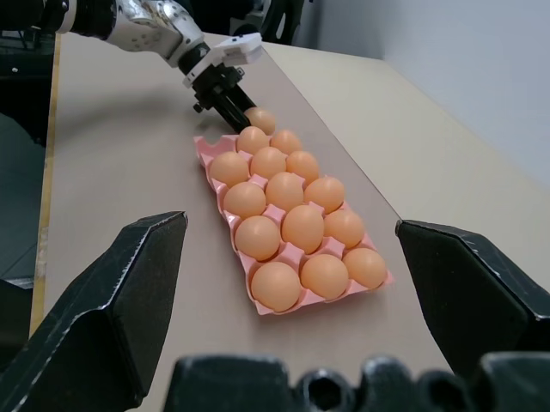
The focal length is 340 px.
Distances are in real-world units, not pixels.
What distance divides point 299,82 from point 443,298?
634 mm

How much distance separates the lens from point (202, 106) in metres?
0.449

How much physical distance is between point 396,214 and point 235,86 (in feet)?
0.862

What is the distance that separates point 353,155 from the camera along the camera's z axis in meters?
0.497

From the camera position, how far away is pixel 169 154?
0.399 meters

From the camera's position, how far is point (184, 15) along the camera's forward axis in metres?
0.411

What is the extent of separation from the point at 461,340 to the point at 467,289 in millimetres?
12

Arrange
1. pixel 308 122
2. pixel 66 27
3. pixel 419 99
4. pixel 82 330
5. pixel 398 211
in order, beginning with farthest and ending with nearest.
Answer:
pixel 419 99 > pixel 308 122 > pixel 398 211 > pixel 66 27 > pixel 82 330

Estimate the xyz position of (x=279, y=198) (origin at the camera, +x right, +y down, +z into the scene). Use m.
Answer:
(0.008, -0.007, 0.327)

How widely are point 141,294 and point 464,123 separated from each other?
2.497 ft

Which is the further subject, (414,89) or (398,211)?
(414,89)

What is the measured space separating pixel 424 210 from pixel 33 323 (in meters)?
0.421

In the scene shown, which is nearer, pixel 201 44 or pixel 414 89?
pixel 201 44

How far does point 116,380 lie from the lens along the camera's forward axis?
0.063 meters

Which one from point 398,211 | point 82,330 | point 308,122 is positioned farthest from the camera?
point 308,122

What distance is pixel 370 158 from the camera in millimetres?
504

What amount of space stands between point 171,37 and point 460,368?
1.434 feet

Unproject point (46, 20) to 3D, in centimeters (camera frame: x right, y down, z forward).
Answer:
(-21.2, -17.5, 31.4)

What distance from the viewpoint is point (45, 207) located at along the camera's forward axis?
0.303 meters

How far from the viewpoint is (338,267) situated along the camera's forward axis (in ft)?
0.920

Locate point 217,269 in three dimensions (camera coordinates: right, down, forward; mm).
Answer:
(-47, 56, 296)

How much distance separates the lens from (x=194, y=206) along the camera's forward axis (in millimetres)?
348
